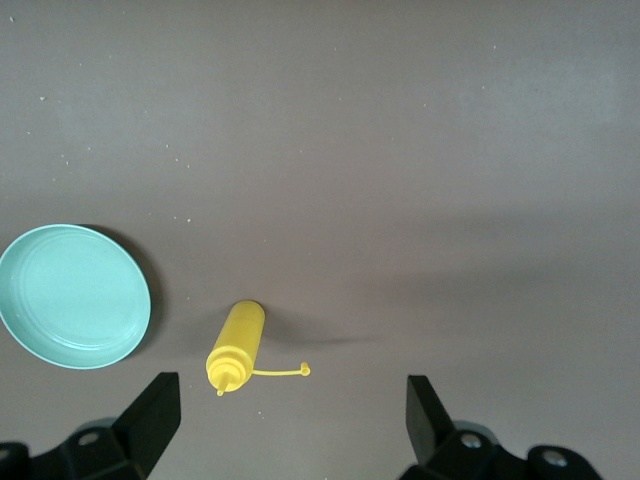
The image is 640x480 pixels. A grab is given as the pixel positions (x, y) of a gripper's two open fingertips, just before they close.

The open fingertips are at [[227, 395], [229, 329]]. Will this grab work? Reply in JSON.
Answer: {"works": true}

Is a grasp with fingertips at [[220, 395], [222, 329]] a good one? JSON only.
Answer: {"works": true}

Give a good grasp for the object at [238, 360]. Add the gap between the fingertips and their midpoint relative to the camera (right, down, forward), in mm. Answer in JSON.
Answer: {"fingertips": [[196, 364], [280, 358]], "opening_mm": 89, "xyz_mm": [-88, 125, 404]}

